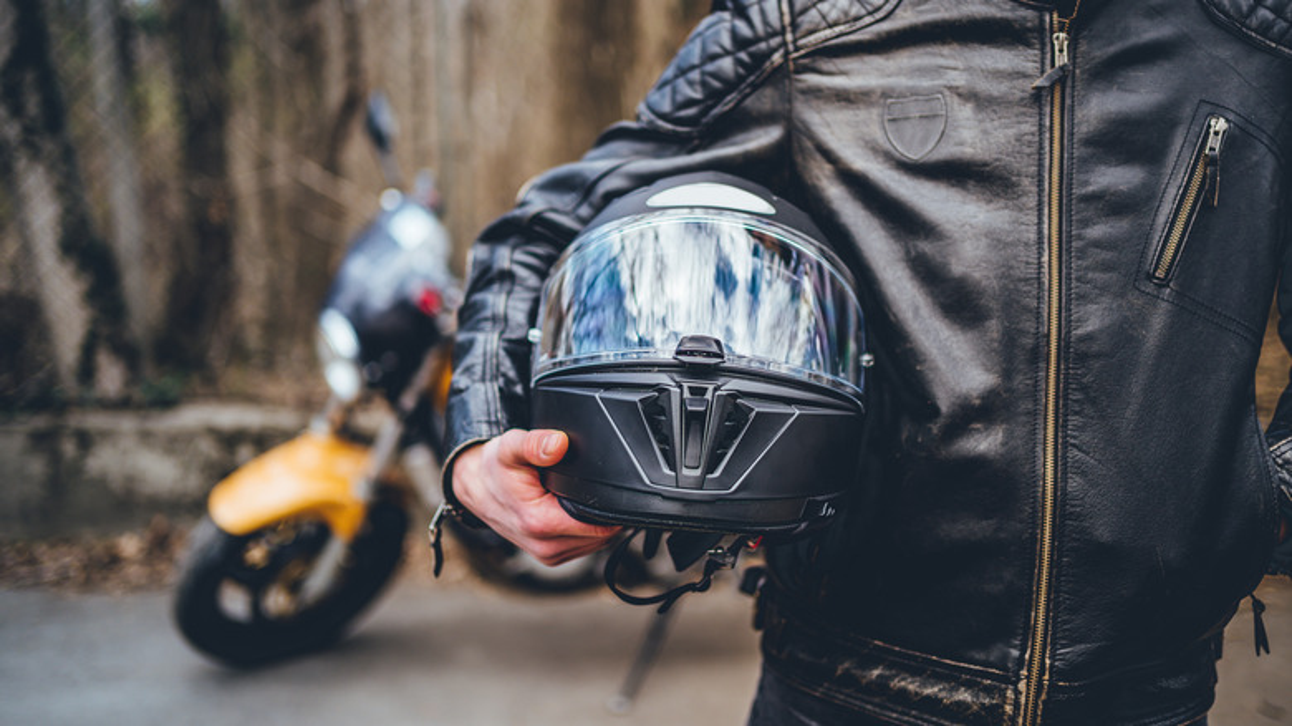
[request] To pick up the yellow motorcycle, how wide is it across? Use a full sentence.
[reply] The real width of the yellow motorcycle is roughly 25.8 inches.
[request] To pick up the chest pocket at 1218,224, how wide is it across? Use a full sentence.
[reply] The real width of the chest pocket at 1218,224 is roughly 3.9 inches.
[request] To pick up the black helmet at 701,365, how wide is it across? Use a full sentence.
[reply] The real width of the black helmet at 701,365 is roughly 10.5 inches.
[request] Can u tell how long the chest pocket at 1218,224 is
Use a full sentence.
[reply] Measured along its longest side, the chest pocket at 1218,224 is about 6.5 inches.
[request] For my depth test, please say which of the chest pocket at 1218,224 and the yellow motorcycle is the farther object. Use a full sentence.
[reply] Depth comparison of the chest pocket at 1218,224 and the yellow motorcycle: the farther is the yellow motorcycle.
